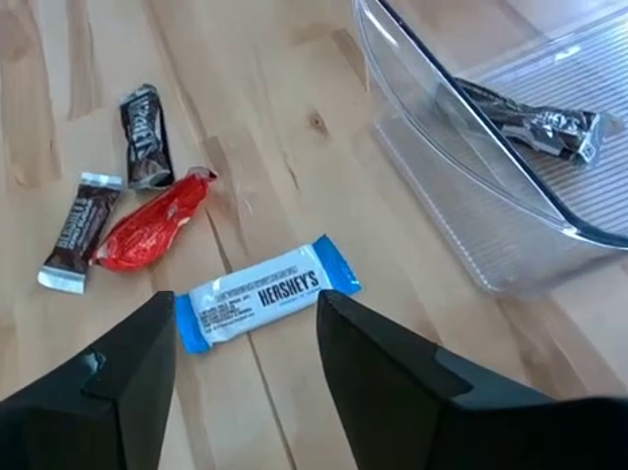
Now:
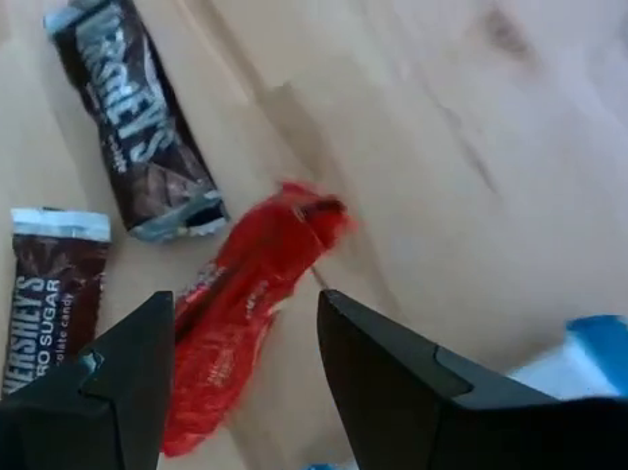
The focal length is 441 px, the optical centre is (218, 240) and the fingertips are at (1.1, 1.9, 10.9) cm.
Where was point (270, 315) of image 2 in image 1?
[179, 225]
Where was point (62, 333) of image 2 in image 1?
[88, 222]
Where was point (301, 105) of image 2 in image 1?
[220, 145]
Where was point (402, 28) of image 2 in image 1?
[273, 118]
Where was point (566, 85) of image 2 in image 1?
[339, 146]
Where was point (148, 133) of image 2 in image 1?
[147, 146]
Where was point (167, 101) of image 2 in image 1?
[161, 136]
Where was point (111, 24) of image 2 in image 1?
[144, 103]
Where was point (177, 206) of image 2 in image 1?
[150, 175]
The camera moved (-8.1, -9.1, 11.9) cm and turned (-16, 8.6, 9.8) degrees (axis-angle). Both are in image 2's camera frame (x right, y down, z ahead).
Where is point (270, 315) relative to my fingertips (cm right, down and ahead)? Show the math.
In image 1: (179, 225)
Lens distortion: small
Without the rotation = (179, 225) rotated by (16, -8.6, -9.8) degrees = (94, 109)
Disparity in y = 109 - 315 = -206 px
Pixels from centre = 109 - 240 = -131 px
Depth = (focal length * move down - pixels from centre * move ahead) / disparity = (441 * (-9.1) - (-131) * 11.9) / (-206) = (-4013.1 - (-1558.9)) / (-206) = -2454.2 / (-206) = 11.9 cm
Right of the camera = (x - centre x) * depth / focal length = (270 - 218) * 11.9 / 441 = 1.4 cm
Down from the camera = (y - centre y) * depth / focal length = (315 - 240) * 11.9 / 441 = 2.0 cm
From the fingertips = (right, down, depth) - fingertips = (1.4, 2.0, 11.9) - (1.1, 1.9, 10.9) = (0.3, 0.1, 1.0) cm
Between the fingers? maybe
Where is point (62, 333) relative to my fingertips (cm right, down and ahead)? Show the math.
In image 1: (88, 222)
Lens distortion: small
Without the rotation = (88, 222) rotated by (16, -8.6, -9.8) degrees = (-9, 121)
Disparity in y = 121 - 333 = -212 px
Pixels from centre = 121 - 240 = -119 px
Depth = (focal length * move down - pixels from centre * move ahead) / disparity = (441 * (-9.1) - (-119) * 11.9) / (-212) = (-4013.1 - (-1416.1)) / (-212) = -2597 / (-212) = 12.2 cm
Right of the camera = (x - centre x) * depth / focal length = (62 - 218) * 12.2 / 441 = -4.3 cm
Down from the camera = (y - centre y) * depth / focal length = (333 - 240) * 12.2 / 441 = 2.6 cm
From the fingertips = (right, down, depth) - fingertips = (-4.3, 2.6, 12.2) - (1.1, 1.9, 10.9) = (-5.4, 0.7, 1.3) cm
Between the fingers? no
